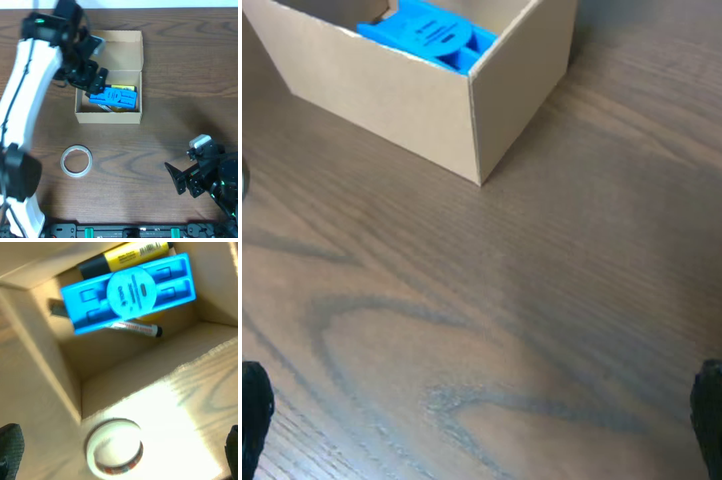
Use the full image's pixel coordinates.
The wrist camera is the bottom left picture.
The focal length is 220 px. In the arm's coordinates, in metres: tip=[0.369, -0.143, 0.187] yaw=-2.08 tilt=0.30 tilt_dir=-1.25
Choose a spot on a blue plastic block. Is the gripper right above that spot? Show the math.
Blue plastic block: pixel (129, 292)
Going straight down, the gripper lands at: (90, 349)
Gap right in the image ≈ 0.039 m
Gap up in the image ≈ 0.068 m
Image right, in the arm's axes = (cos(yaw), sin(yaw)) = (cos(-2.08), sin(-2.08)) = (-0.487, -0.873)
Image up, in the arm's axes = (-sin(yaw), cos(yaw)) = (0.873, -0.487)
Move = gap right × image right + gap up × image up = 0.039 × (-0.487, -0.873) + 0.068 × (0.873, -0.487) = (0.040, -0.067) m
Target = tip + move = (0.369, -0.143) + (0.040, -0.067) = (0.409, -0.210) m
Length of the move = √(0.040² + (-0.067)²) = 0.078 m
Lined up (within 0.02 m)? 0.078 ≥ 0.02, so no
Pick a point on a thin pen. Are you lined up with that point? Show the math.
Thin pen: pixel (135, 328)
Going straight down, the gripper lands at: (90, 349)
Gap right in the image ≈ 0.053 m
Gap up in the image ≈ 0.030 m
Image right, in the arm's axes = (cos(yaw), sin(yaw)) = (cos(-2.08), sin(-2.08)) = (-0.487, -0.873)
Image up, in the arm's axes = (-sin(yaw), cos(yaw)) = (0.873, -0.487)
Move = gap right × image right + gap up × image up = 0.053 × (-0.487, -0.873) + 0.030 × (0.873, -0.487) = (0.000, -0.061) m
Target = tip + move = (0.369, -0.143) + (0.000, -0.061) = (0.369, -0.204) m
Length of the move = √(0.000² + (-0.061)²) = 0.061 m
Lined up (within 0.02 m)? 0.061 ≥ 0.02, so no
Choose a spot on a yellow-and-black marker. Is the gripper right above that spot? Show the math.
Yellow-and-black marker: pixel (128, 251)
Going straight down, the gripper lands at: (90, 349)
Gap right in the image ≈ 0.043 m
Gap up in the image ≈ 0.116 m
Image right, in the arm's axes = (cos(yaw), sin(yaw)) = (cos(-2.08), sin(-2.08)) = (-0.487, -0.873)
Image up, in the arm's axes = (-sin(yaw), cos(yaw)) = (0.873, -0.487)
Move = gap right × image right + gap up × image up = 0.043 × (-0.487, -0.873) + 0.116 × (0.873, -0.487) = (0.080, -0.094) m
Target = tip + move = (0.369, -0.143) + (0.080, -0.094) = (0.449, -0.237) m
Length of the move = √(0.080² + (-0.094)²) = 0.123 m
Lined up (within 0.02 m)? 0.123 ≥ 0.02, so no
